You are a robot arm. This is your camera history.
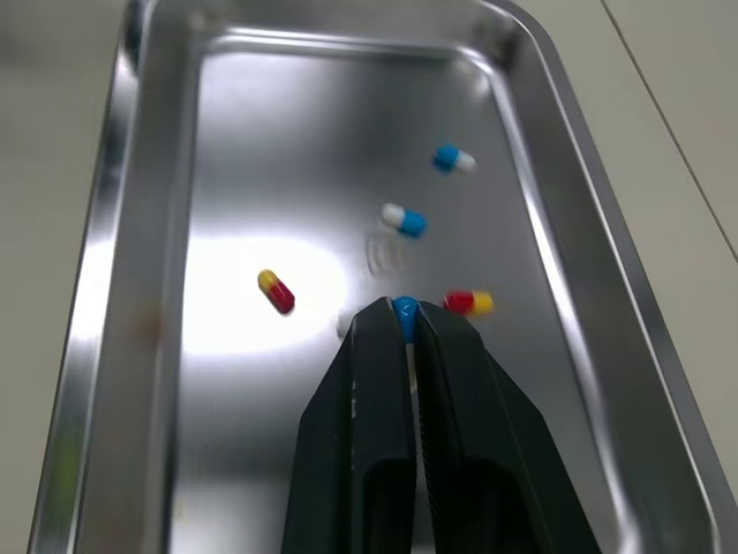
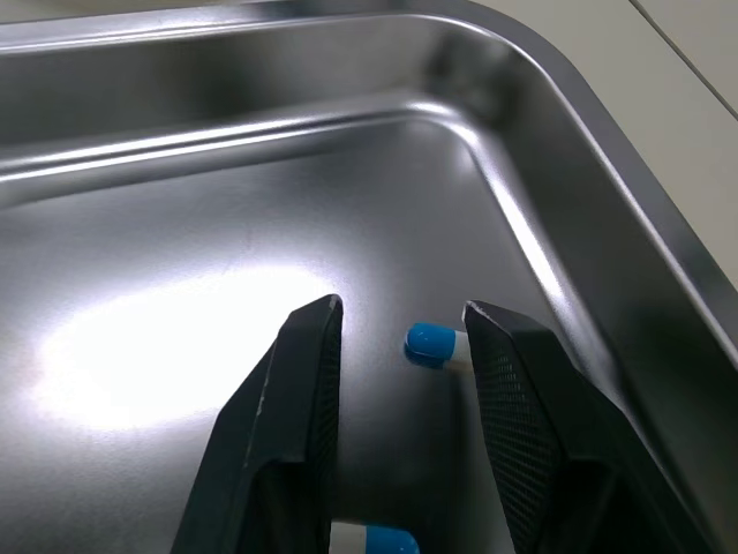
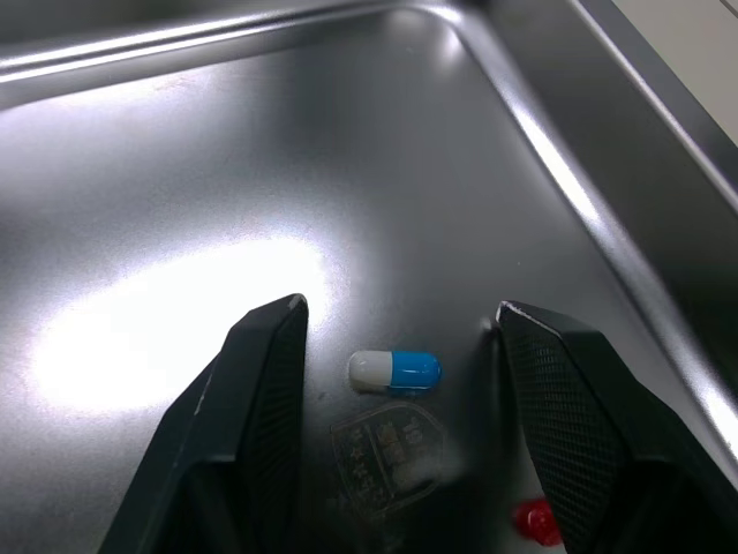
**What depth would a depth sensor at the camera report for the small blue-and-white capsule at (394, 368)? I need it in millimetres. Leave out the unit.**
98

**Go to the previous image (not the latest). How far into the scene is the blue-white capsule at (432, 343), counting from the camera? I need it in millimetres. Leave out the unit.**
107

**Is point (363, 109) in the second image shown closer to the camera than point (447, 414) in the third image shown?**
Nope

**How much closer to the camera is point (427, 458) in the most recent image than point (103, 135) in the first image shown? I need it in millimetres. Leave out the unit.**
71

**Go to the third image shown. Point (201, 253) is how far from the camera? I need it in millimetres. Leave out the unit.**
106

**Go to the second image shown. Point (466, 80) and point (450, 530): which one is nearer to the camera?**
point (450, 530)

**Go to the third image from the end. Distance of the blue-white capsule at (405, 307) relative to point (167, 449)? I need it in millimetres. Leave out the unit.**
99

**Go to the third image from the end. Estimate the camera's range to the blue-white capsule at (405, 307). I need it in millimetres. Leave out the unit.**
97

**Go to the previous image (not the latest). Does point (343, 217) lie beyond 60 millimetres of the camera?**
Yep

